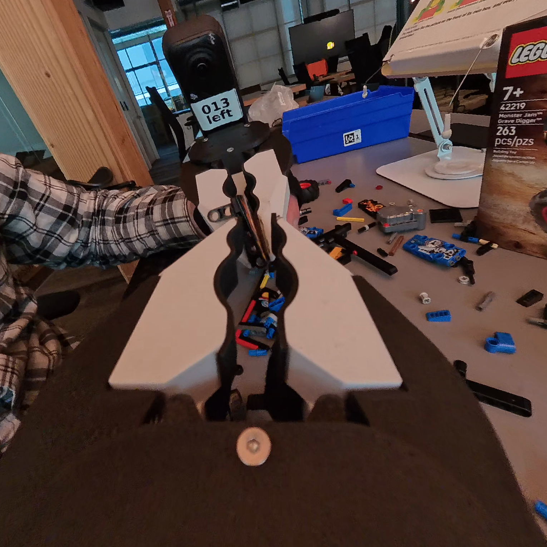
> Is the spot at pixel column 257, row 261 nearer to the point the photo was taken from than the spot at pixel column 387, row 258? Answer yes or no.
yes
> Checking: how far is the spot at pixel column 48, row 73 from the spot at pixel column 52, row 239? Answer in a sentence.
The distance is about 55.0 centimeters.
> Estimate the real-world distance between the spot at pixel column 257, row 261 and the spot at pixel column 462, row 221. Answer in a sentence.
It's about 30.8 centimeters.
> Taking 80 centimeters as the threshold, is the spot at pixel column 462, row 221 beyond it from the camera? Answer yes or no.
no
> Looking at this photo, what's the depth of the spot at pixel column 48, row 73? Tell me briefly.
60.4 centimeters from the camera.
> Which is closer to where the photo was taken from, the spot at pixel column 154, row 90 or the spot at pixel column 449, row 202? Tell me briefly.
the spot at pixel column 449, row 202
